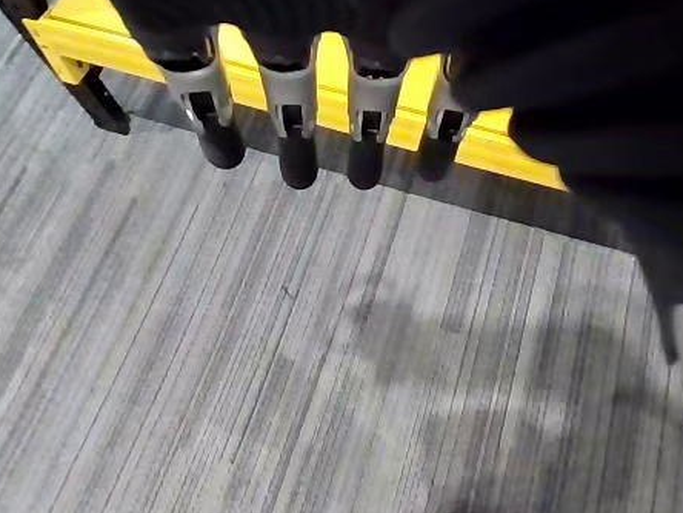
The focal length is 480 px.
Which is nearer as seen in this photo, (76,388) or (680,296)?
(680,296)

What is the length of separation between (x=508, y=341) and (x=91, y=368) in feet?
1.81

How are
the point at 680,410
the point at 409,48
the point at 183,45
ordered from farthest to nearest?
1. the point at 680,410
2. the point at 183,45
3. the point at 409,48

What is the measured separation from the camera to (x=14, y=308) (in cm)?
68.7

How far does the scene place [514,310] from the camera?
2.053 feet

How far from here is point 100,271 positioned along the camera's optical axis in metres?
0.69

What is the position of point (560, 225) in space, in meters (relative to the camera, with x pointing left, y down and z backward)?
(-0.304, -0.043, -0.668)

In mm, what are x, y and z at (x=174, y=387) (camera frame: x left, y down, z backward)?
(219, 171, -625)

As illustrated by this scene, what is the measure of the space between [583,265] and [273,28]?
2.163 ft

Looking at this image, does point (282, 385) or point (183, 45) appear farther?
point (282, 385)

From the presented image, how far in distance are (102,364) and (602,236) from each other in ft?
2.29

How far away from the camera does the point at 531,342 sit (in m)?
0.61

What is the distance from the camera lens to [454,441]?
0.57 metres

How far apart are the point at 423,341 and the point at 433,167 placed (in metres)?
0.47

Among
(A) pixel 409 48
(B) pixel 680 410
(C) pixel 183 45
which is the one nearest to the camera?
(A) pixel 409 48

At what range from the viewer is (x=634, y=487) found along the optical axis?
536 millimetres

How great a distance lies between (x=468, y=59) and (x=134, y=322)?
26.68 inches

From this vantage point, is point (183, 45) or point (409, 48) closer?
point (409, 48)

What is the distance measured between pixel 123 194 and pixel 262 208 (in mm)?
216

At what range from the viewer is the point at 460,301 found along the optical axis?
636 mm

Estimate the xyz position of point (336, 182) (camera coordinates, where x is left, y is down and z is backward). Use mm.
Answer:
(8, -109, -715)

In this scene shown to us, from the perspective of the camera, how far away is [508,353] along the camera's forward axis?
605 mm

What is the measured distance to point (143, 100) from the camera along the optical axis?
2.618 feet
